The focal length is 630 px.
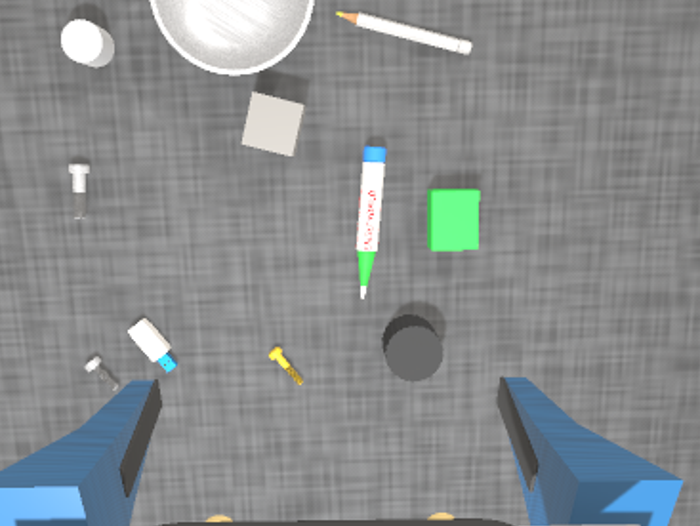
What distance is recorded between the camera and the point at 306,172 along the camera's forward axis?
419 mm

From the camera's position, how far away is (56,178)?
16.35 inches

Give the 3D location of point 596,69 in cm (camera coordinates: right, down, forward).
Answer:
(16.0, -12.6, 41.3)

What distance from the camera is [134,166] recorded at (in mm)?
415

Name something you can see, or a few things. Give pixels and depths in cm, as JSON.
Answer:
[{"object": "marker", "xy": [369, 210], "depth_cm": 41.1}, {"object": "bolt", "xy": [285, 364], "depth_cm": 43.5}, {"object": "block", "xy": [273, 124], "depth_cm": 38.2}, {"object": "cap", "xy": [412, 347], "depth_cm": 41.2}, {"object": "pencil", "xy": [409, 33], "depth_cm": 39.9}, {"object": "plug", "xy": [153, 343], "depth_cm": 42.6}]

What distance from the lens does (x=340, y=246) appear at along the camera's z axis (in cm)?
42.9

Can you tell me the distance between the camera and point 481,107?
0.415m

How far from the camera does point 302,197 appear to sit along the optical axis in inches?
16.62

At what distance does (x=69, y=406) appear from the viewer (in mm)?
444

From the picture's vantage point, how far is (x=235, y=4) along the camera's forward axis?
39.6cm
